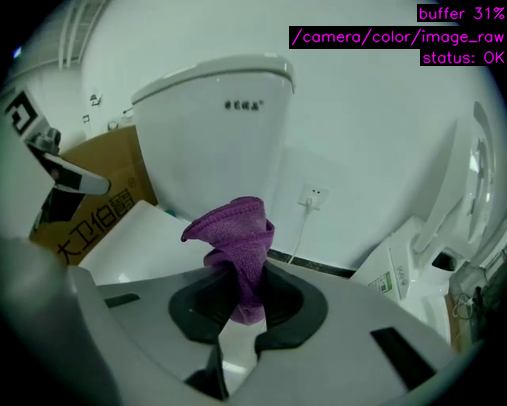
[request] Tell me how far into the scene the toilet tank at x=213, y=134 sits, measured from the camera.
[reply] Its depth is about 15.7 cm.
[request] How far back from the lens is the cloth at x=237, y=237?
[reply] 9.0 cm, roughly.
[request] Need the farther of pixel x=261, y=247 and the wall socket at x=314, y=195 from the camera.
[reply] That's the wall socket at x=314, y=195.
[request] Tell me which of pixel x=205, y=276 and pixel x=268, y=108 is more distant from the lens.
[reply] Pixel x=268, y=108 is the farther one.
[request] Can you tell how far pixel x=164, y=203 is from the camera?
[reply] It's roughly 31.3 cm from the lens.
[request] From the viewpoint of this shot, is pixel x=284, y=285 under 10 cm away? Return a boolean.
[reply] True
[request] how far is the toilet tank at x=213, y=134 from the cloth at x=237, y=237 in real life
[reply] roughly 14.9 cm
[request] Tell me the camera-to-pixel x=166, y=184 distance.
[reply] 26.3 cm or so.
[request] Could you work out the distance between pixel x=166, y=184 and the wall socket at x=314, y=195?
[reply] Around 43.5 cm.
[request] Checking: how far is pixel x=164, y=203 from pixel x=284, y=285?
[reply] Just about 37.9 cm.
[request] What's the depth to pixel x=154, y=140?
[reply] Roughly 20.1 cm.
